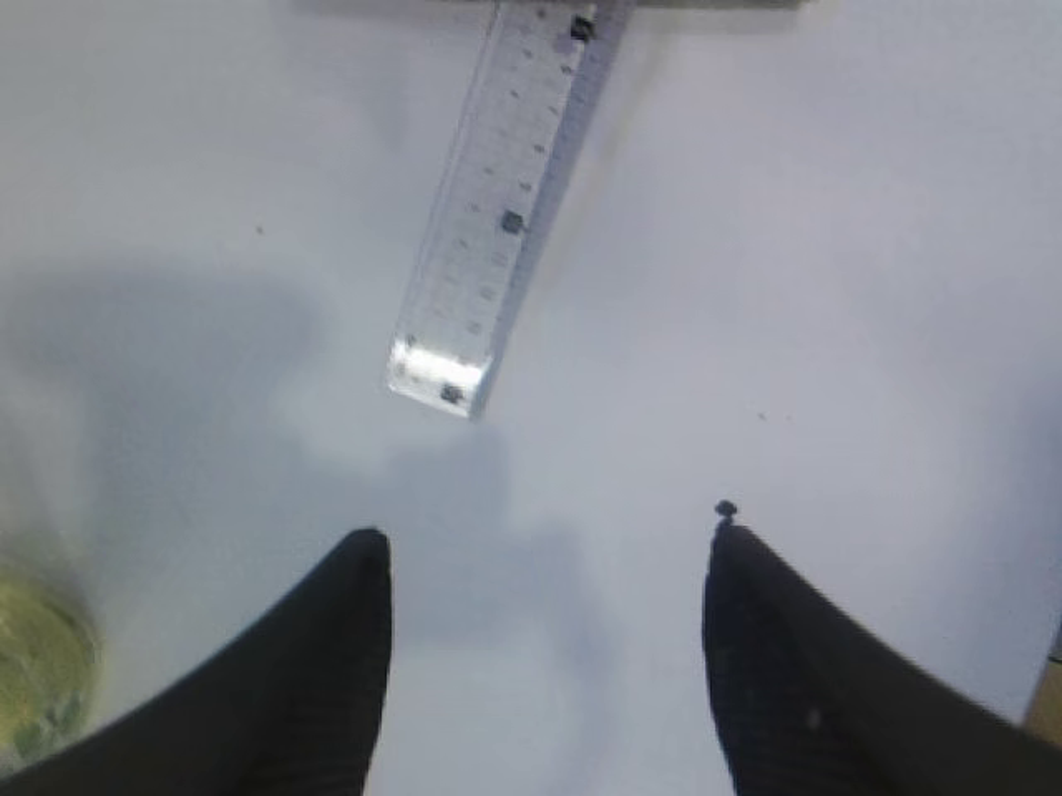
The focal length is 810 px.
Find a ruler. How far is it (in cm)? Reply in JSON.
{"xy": [548, 57], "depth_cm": 21.8}
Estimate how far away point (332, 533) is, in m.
0.24
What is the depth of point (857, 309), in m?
0.22
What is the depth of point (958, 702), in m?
0.08
